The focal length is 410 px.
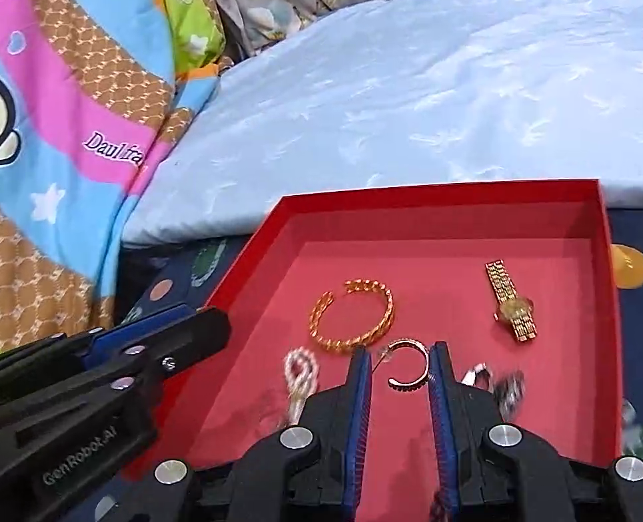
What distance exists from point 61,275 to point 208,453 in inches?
13.57

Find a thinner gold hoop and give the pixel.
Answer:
(409, 366)

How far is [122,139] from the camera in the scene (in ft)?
1.875

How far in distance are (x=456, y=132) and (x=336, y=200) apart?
0.422 feet

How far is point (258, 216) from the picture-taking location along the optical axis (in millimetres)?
371

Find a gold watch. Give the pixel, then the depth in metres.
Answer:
[510, 303], 0.221 metres

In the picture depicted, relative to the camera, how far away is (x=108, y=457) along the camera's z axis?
0.084 meters

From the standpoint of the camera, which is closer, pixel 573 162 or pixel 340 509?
pixel 340 509

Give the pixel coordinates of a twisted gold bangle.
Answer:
(352, 316)

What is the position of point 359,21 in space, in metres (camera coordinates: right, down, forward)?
(0.064, -0.538, 0.818)

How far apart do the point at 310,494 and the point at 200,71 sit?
35.61 inches

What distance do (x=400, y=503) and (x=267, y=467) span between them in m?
0.139

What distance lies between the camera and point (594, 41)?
409 mm

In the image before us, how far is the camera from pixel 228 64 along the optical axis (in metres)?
0.910

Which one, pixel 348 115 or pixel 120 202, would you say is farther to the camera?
pixel 120 202

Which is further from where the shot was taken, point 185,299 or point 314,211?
point 185,299

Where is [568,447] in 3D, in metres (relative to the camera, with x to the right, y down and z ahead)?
(0.113, 0.091, 0.156)

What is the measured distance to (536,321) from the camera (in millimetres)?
214

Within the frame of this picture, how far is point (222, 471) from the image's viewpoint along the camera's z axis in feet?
0.253

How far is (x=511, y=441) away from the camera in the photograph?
0.070m
